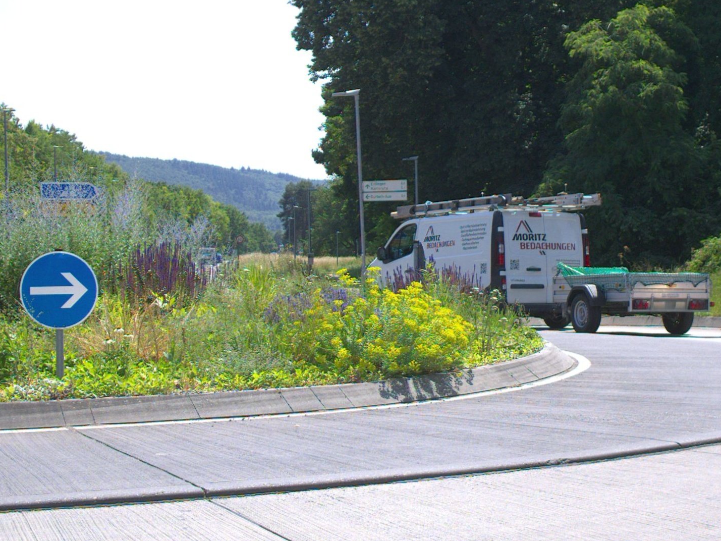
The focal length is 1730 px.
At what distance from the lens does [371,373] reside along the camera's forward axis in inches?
543

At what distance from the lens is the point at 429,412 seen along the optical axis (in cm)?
1323

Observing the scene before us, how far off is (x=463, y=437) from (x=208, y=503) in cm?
282

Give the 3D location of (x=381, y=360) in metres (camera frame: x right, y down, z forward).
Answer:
(0.17, 0.71, 13.86)

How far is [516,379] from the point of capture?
15.0 m

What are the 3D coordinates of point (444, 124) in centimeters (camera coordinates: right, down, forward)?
(307, -527, 6285)

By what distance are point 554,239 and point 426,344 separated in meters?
13.5

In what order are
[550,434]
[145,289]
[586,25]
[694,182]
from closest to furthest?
[550,434] < [145,289] < [694,182] < [586,25]

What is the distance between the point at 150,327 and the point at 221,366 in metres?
1.69

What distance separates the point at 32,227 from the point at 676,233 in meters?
37.5

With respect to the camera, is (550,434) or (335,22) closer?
(550,434)

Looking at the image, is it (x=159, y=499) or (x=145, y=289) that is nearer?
(x=159, y=499)

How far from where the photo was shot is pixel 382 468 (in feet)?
33.1

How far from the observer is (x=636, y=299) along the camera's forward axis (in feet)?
80.7

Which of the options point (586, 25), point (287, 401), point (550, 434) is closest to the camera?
point (550, 434)

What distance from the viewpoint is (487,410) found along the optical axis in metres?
13.3

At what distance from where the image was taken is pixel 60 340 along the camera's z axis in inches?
605

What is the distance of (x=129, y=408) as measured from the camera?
12.3 meters

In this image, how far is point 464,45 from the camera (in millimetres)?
66221

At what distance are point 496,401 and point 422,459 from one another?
3633 millimetres

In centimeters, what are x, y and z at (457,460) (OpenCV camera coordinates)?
(59, 115, 1051)

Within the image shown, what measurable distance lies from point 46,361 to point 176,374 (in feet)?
3.69

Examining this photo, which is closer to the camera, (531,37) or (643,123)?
(643,123)
